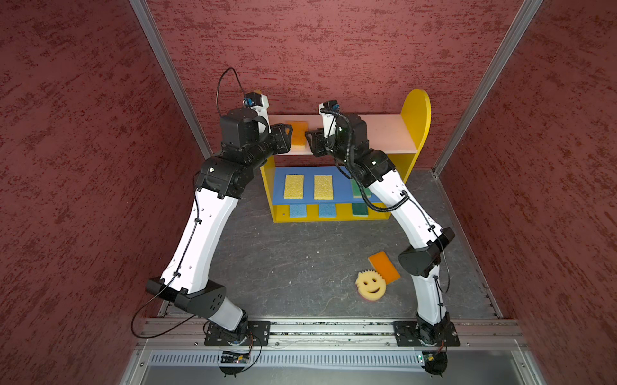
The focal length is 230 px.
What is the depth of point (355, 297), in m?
0.83
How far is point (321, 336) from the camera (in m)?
0.76
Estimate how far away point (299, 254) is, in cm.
93.3
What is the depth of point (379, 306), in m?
0.81
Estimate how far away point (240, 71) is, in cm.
88.0
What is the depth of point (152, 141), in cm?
80.5
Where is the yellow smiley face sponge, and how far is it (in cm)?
(370, 285), 82.5 cm
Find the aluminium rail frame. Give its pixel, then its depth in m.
(490, 352), 0.767 m
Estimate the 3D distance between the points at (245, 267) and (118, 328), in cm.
38.8
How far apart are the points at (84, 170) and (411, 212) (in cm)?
78.0
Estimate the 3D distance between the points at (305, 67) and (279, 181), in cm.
45.1
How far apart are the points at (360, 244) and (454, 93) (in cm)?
73.6
